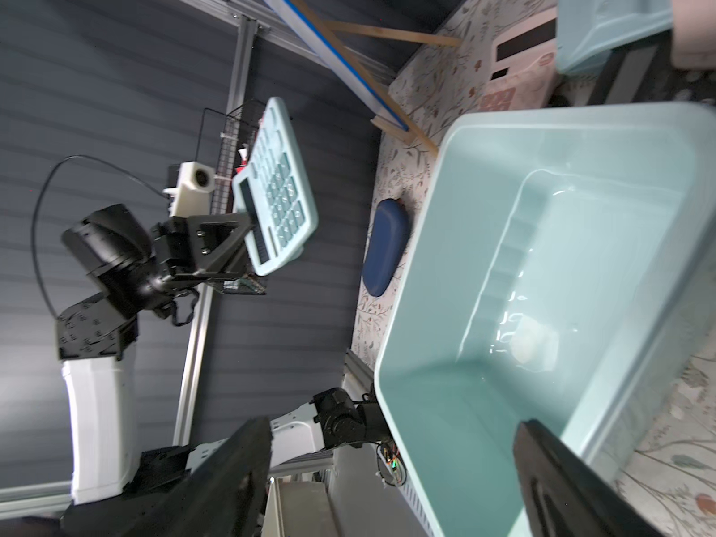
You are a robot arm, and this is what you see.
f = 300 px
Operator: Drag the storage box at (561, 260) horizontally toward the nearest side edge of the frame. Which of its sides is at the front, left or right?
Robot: right
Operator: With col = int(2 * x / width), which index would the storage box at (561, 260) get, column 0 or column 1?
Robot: column 1
